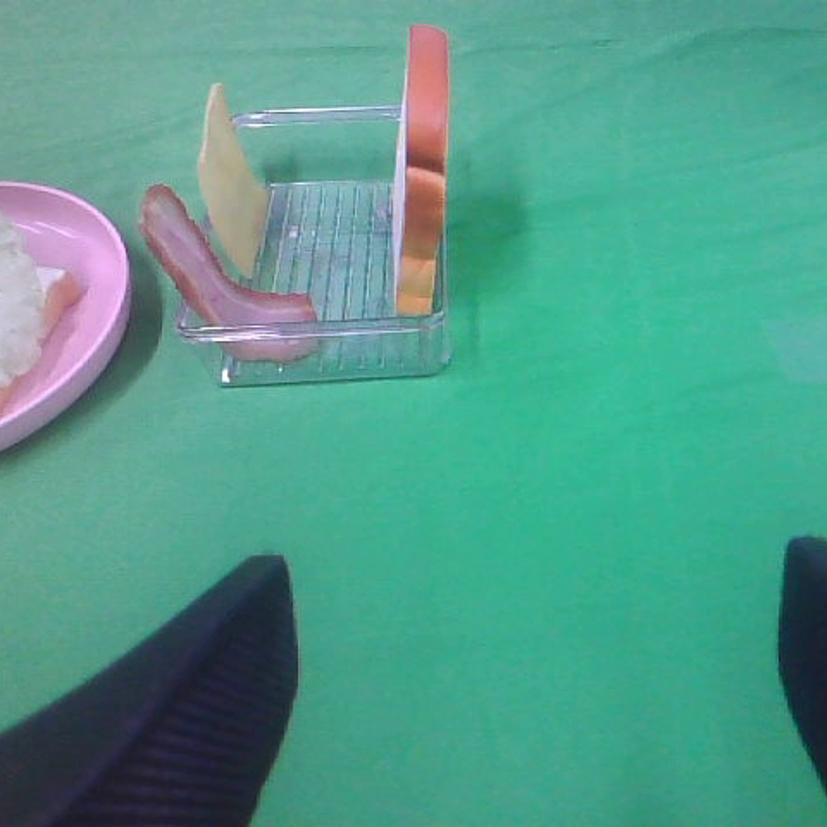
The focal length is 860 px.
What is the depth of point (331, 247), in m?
0.532
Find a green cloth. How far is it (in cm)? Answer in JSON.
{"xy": [708, 223], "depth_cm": 54.8}
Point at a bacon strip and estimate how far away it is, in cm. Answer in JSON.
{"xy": [219, 300], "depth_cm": 45.4}
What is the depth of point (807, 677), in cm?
11.1
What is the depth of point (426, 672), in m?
0.361
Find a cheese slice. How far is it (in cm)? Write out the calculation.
Location: (235, 197)
Edge pixels: (206, 107), (256, 257)
Apparent size = √((256 - 206)² + (257 - 107)²) = 158 px
Real size ≈ 8.8 cm
Distance from the camera = focal length · real size / apparent size = 860 · 8.8 / 158 = 47.9 cm
